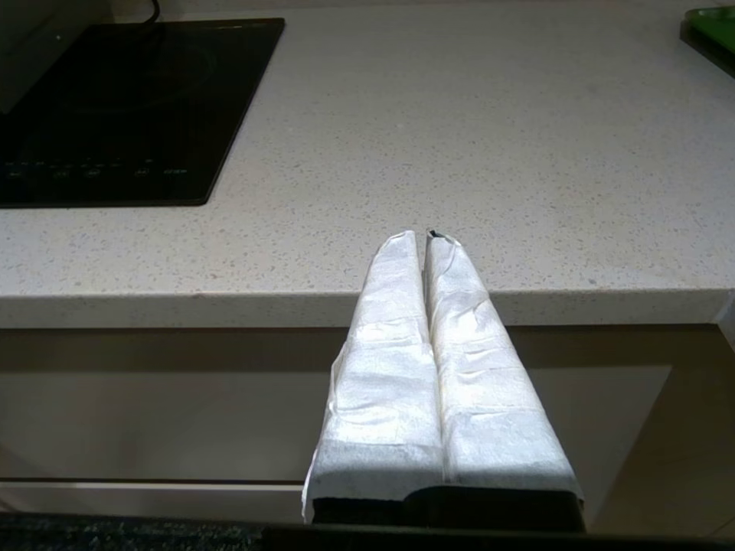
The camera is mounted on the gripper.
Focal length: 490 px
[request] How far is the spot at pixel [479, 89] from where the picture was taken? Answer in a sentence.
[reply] Seen from the camera, the spot at pixel [479, 89] lies at a depth of 52.1 centimetres.
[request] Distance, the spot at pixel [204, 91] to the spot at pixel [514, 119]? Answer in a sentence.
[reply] The spot at pixel [514, 119] lies at a distance from the spot at pixel [204, 91] of about 32.8 centimetres.
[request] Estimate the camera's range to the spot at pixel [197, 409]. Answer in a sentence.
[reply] The distance between the lens and the spot at pixel [197, 409] is 42.7 centimetres.
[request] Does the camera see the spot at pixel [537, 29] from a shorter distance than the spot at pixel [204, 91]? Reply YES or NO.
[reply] NO.
